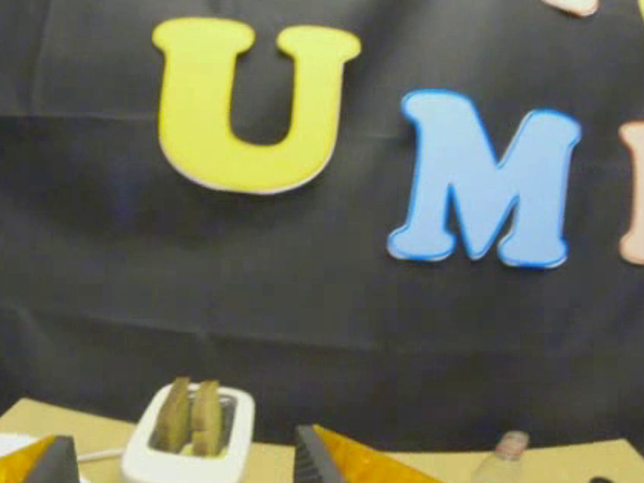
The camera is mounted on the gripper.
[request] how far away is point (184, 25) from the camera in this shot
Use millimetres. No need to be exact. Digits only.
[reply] 778
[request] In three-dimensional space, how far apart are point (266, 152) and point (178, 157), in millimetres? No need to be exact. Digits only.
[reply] 154
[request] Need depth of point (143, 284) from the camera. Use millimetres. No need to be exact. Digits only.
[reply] 837
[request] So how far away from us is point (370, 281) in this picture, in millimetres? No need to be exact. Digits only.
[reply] 875
